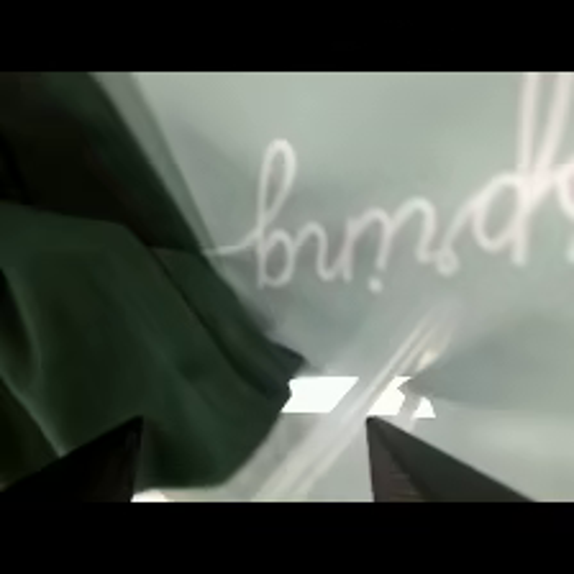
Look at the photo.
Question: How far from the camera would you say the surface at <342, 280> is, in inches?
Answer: 6.7 in.

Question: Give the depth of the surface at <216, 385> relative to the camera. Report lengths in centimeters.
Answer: 19.5 cm.

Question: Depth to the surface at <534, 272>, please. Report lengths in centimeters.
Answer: 13.6 cm.

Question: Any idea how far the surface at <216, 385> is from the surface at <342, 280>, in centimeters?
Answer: 5.6 cm.

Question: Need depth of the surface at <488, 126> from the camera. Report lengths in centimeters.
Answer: 12.6 cm.

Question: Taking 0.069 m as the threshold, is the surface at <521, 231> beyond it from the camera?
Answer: Yes.

